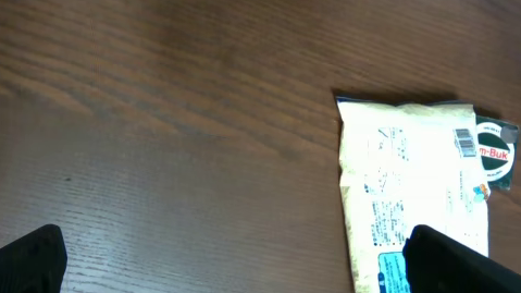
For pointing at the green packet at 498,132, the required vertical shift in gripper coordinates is down.
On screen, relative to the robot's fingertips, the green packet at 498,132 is higher.
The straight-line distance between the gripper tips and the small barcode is 28 centimeters.
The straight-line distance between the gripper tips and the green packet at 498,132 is 34 centimeters.
